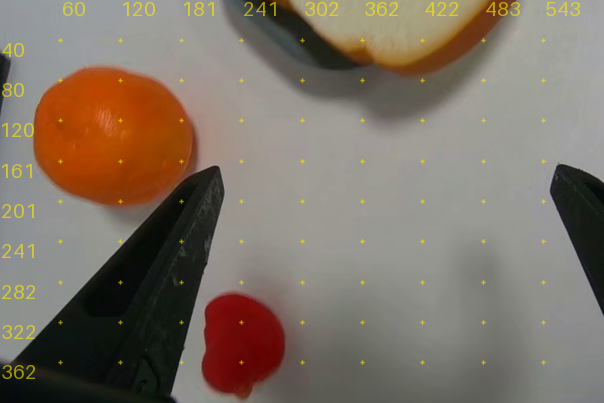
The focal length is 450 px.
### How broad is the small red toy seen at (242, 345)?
Around 1.6 in, I'd say.

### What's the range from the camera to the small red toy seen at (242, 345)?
Its depth is about 8.9 in.

